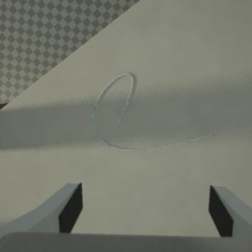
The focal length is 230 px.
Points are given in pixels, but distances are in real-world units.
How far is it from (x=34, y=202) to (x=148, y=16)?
399mm

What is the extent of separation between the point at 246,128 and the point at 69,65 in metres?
0.327

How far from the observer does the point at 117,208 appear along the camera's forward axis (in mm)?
442

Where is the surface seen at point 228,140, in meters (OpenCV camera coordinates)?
(0.182, 0.026, 0.399)

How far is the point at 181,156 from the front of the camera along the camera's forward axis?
16.23 inches

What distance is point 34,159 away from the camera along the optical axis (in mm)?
440

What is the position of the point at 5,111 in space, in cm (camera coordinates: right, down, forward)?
(-21.6, -2.7, 42.8)

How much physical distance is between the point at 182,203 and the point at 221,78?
0.239 meters

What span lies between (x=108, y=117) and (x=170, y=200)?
195 millimetres

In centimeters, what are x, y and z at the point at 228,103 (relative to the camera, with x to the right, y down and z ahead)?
(17.7, -3.9, 38.7)

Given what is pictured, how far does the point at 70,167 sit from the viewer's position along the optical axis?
43.6 centimetres

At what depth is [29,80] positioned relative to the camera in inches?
44.79

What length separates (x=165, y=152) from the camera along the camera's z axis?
16.28 inches

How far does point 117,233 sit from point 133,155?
162 millimetres

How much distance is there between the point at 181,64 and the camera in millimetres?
383

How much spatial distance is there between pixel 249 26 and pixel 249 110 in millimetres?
138

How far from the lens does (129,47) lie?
38.7 centimetres

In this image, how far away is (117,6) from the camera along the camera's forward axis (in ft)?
3.404
